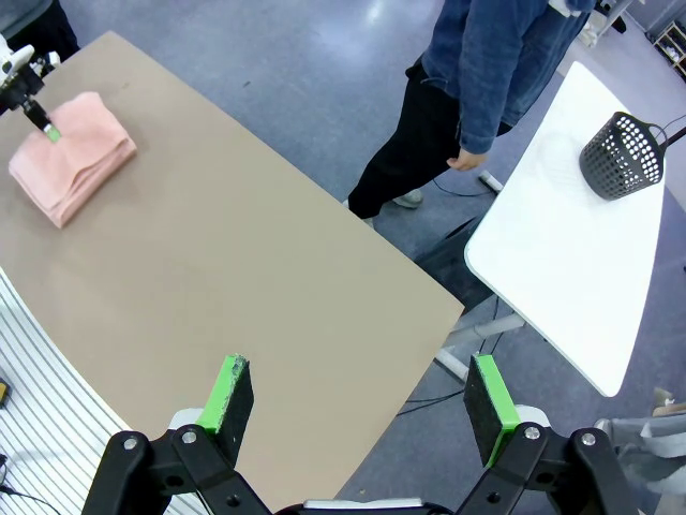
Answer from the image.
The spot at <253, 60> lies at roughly 76 in from the camera.
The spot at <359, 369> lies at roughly 27 in from the camera.
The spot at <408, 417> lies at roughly 62 in from the camera.
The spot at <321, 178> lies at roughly 70 in from the camera.
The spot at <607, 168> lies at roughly 36 in from the camera.
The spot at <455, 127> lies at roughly 36 in from the camera.
